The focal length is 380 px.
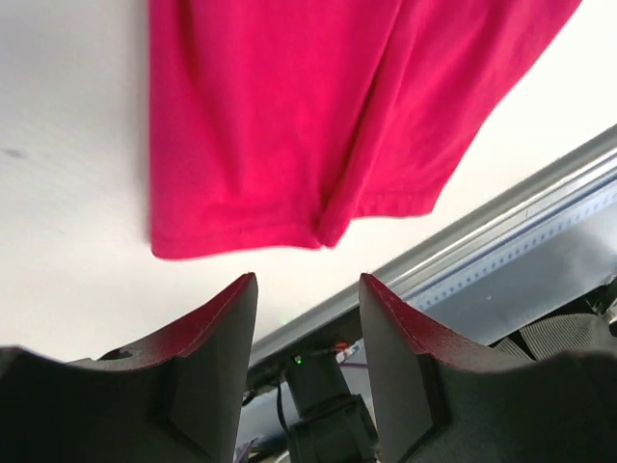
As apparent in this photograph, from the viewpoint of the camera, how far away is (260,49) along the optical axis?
156 mm

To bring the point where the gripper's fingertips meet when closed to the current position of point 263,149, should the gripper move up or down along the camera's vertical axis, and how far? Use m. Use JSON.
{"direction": "up", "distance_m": 0.067}

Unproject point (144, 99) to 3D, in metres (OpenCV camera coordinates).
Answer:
(-0.067, -0.061, 0.160)

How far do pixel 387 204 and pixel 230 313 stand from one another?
0.620ft

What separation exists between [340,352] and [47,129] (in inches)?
15.61

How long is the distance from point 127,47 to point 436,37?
136mm

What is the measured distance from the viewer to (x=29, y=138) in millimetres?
156

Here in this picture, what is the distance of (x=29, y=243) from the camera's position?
0.645 ft

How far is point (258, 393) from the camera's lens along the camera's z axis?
0.49 metres

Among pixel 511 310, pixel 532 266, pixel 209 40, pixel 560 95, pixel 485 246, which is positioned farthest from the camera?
pixel 511 310

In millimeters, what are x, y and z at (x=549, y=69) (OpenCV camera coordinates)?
(157, -110, 231)

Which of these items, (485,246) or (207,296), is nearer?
(207,296)

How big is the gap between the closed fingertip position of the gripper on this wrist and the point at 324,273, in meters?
0.18

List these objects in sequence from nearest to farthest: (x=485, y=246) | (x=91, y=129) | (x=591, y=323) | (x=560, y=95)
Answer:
1. (x=91, y=129)
2. (x=560, y=95)
3. (x=485, y=246)
4. (x=591, y=323)

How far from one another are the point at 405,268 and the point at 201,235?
0.23 meters

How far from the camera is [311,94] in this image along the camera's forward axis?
0.18 meters

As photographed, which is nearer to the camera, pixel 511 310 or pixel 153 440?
pixel 153 440

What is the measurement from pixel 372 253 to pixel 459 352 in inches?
10.28

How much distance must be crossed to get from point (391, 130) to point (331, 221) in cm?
6.4

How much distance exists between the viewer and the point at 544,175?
13.19 inches

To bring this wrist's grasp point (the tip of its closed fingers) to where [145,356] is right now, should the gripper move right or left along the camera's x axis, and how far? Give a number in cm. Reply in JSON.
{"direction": "left", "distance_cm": 2.7}

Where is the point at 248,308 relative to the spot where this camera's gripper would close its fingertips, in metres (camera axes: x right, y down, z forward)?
(-0.016, 0.005, -0.022)

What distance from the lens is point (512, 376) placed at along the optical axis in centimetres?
4.1

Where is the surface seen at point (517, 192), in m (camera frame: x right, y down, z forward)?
(0.200, -0.047, 0.342)

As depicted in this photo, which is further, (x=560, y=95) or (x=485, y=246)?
(x=485, y=246)

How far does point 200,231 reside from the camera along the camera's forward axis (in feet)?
0.72

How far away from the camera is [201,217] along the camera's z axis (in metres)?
0.21
